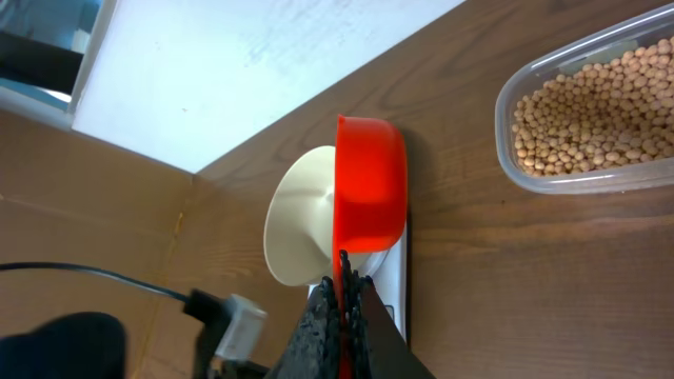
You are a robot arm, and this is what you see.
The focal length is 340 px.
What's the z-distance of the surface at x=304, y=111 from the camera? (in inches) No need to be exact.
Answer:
28 inches
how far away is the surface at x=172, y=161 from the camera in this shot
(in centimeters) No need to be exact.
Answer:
105 centimeters
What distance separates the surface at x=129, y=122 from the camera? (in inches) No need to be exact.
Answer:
34 inches
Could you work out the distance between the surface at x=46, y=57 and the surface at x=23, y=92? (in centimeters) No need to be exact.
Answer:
19 centimeters
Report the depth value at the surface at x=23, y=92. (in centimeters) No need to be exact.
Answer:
87 centimeters
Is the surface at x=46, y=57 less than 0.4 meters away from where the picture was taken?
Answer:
no
